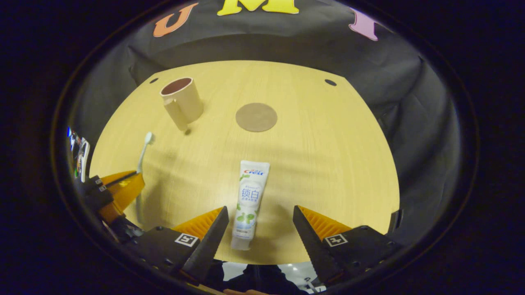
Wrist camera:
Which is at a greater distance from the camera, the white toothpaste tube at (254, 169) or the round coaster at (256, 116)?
It's the round coaster.
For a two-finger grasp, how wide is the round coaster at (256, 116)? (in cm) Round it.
About 9cm.
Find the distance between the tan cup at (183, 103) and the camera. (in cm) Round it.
About 21cm from the camera.
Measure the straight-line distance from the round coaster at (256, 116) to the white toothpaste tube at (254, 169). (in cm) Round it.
That's roughly 15cm.
